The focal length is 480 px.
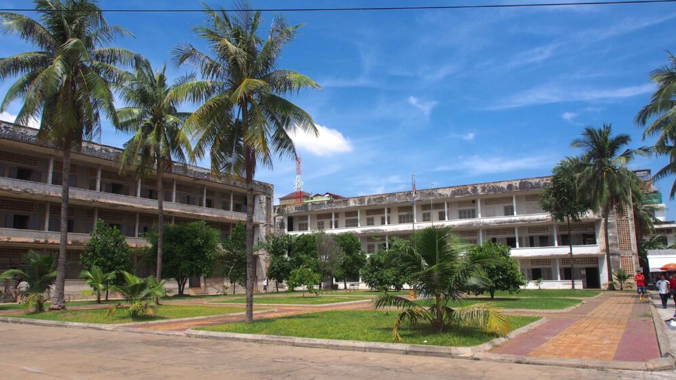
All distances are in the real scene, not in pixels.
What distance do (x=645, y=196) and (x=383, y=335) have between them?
52120mm

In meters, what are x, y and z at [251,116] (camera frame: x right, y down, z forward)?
(-2.66, -2.26, 14.73)

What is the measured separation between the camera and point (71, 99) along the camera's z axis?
18.8 meters

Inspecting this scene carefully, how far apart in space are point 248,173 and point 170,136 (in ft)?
38.8

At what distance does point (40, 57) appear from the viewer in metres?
18.7

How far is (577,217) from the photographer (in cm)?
3887

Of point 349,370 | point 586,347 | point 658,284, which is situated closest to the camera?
point 349,370

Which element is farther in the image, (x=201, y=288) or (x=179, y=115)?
(x=201, y=288)

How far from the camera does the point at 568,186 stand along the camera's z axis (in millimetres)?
37065

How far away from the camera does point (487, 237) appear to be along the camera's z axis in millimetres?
47193

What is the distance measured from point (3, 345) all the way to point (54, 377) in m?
4.81

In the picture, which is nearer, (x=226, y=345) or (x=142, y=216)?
(x=226, y=345)

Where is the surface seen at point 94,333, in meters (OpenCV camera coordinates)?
(-6.60, 3.91, 12.99)

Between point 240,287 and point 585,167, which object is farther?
point 240,287

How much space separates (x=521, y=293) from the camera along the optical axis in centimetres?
3146

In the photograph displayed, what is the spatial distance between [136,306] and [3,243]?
21623 millimetres

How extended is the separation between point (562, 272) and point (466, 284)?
3792cm

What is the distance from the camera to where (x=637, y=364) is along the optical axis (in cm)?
759

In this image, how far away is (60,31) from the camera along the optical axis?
62.7ft

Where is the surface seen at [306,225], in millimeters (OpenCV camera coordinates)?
(-3808, 4385, 58690)

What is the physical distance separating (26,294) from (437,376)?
19.4 meters

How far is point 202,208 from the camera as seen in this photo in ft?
142

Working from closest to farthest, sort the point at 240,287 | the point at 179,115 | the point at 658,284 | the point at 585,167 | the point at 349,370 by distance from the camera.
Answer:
the point at 349,370 → the point at 658,284 → the point at 179,115 → the point at 585,167 → the point at 240,287
